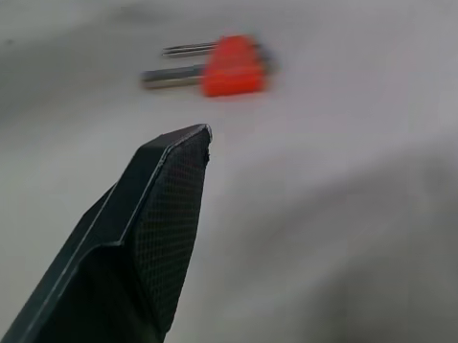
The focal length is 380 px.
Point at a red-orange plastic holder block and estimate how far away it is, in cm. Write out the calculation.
Pixel: (233, 72)
Opposite edges: (204, 69), (261, 62)
Size in pixels = √((261 - 204)² + (69 - 62)²) = 57 px
Physical size ≈ 2.8 cm
Depth = focal length · physical size / size in pixels = 380 · 2.8 / 57 = 18.7 cm
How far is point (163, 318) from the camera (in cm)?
6.7
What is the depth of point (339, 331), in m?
0.097
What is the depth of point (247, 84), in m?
0.176
